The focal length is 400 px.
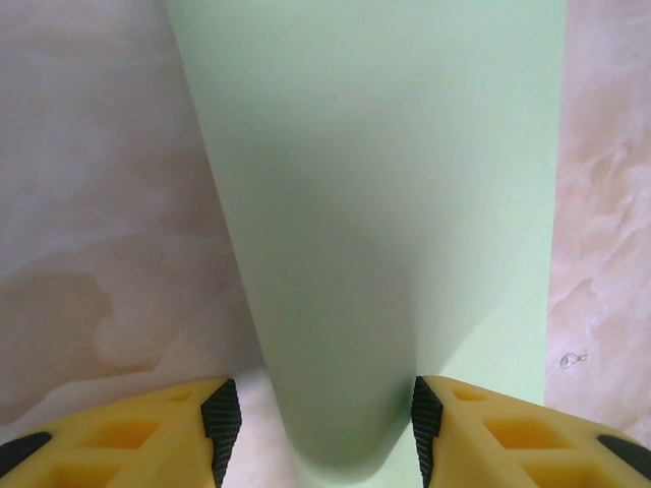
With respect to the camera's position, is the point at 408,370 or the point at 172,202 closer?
the point at 172,202

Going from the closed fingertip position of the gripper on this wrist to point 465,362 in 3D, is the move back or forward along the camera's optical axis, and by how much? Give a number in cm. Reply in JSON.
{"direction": "forward", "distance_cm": 1.9}

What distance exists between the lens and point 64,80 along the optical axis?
63 millimetres

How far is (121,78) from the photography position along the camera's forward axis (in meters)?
0.07

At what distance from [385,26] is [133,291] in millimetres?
71

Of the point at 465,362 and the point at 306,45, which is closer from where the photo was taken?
the point at 306,45

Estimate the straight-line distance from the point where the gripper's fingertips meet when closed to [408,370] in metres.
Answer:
0.03

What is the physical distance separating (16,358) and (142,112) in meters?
0.05

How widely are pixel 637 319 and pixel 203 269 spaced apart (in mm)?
161

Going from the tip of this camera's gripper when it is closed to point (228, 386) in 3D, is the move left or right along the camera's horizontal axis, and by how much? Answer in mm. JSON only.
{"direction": "left", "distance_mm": 21}

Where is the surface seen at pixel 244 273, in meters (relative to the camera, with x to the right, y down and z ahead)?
(-0.016, 0.006, 0.084)

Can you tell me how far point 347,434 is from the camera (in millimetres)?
106

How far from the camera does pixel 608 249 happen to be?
0.13 metres

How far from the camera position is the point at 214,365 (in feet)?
0.29

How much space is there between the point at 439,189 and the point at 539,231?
4.1cm

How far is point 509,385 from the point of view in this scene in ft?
0.41

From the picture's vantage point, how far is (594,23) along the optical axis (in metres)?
0.10

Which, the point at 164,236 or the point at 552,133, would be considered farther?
the point at 552,133

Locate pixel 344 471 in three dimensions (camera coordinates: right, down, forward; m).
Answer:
(0.007, 0.062, 0.110)

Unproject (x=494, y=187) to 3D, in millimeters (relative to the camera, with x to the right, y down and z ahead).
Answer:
(45, -15, 101)

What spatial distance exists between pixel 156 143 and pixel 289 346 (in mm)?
51

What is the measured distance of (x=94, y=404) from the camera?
3.16 inches

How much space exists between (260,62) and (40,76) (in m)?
0.04

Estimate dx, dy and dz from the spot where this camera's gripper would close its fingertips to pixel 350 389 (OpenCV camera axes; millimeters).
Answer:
(7, 2, 7)

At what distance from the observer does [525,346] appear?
0.12 m
